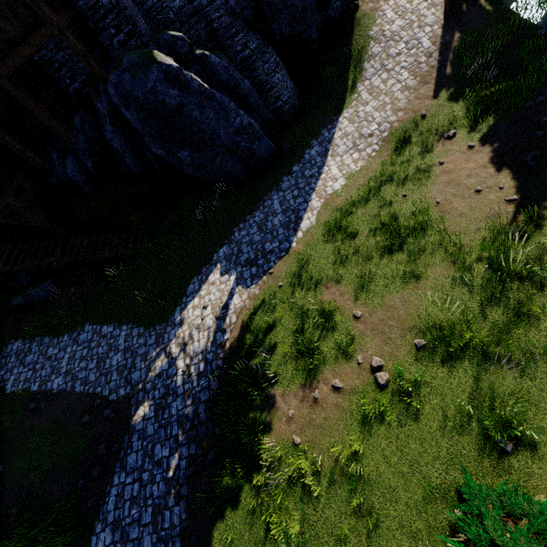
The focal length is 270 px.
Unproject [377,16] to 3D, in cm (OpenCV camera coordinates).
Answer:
(479, -1185, 1262)

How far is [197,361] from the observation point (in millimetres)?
9641

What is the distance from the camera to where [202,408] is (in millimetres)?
8680

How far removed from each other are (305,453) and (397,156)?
33.3ft

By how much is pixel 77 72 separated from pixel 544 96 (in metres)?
18.5

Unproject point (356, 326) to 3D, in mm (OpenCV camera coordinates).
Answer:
(2366, 1517, 7766)

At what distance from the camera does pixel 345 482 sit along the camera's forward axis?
6164 millimetres

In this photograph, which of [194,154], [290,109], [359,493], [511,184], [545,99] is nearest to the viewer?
[359,493]

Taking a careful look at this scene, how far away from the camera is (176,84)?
32.6 ft

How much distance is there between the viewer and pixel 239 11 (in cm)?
1136

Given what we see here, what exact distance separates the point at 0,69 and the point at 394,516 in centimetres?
1795

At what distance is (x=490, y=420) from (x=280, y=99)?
15.2m

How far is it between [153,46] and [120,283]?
9.89m

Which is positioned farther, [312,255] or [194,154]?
[194,154]

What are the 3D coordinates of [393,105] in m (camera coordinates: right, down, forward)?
(4.82, -6.75, 10.98)

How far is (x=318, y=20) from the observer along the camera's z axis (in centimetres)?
1263

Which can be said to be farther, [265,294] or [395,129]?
[395,129]

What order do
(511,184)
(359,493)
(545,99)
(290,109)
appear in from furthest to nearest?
(290,109)
(545,99)
(511,184)
(359,493)

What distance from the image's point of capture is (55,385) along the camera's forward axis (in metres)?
11.4

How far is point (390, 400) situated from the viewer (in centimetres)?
655

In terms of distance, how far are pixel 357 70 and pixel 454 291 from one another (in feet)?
37.2

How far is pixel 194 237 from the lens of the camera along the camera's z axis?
13.4m
